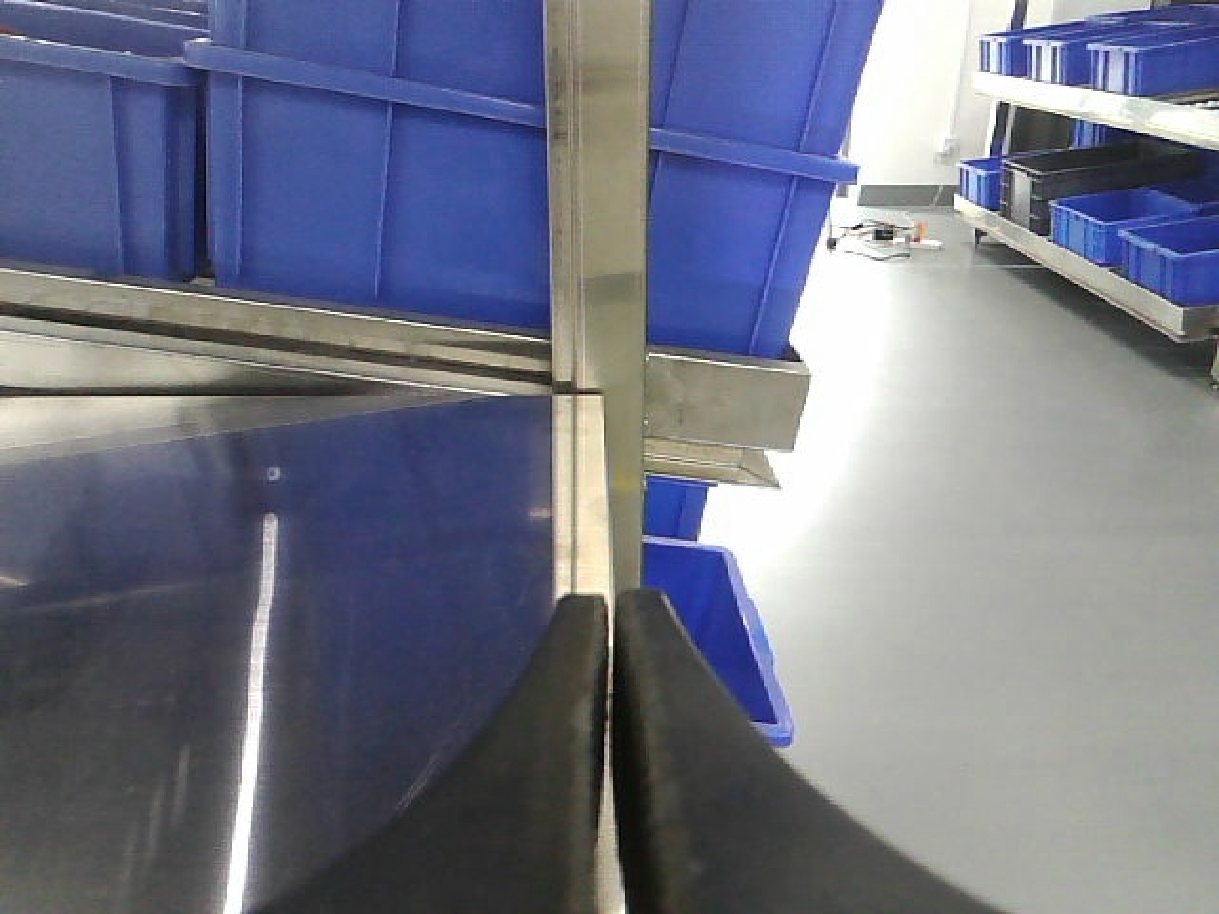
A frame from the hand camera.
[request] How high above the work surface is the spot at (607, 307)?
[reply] It's 61 mm up.
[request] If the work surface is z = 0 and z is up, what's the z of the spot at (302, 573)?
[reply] It's 0 mm up.
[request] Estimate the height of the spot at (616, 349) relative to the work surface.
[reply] Its height is 31 mm.
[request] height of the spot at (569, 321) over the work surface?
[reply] Its height is 50 mm.
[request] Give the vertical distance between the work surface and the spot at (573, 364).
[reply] It's 19 mm up.
